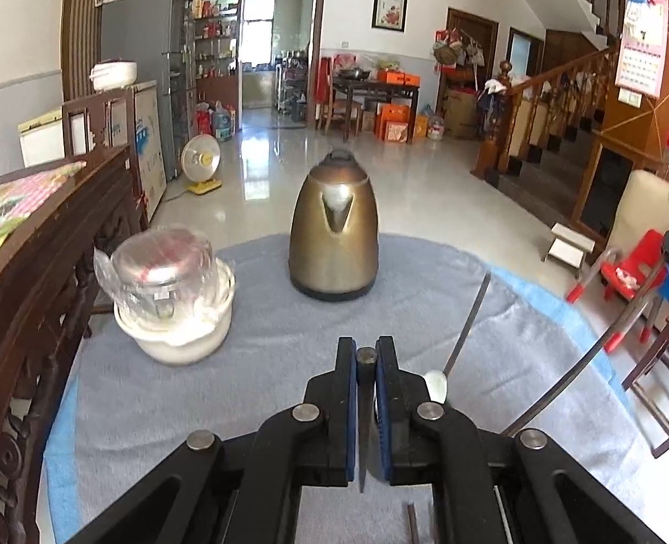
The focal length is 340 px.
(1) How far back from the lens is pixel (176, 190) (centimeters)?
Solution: 241.4 centimeters
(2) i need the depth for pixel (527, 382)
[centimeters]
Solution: 41.8 centimeters
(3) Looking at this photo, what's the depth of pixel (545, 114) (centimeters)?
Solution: 261.1 centimeters
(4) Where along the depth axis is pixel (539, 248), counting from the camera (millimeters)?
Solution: 1960 millimeters
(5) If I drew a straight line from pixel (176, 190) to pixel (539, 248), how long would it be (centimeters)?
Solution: 271.6 centimeters
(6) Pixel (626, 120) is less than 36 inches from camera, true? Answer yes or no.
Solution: no
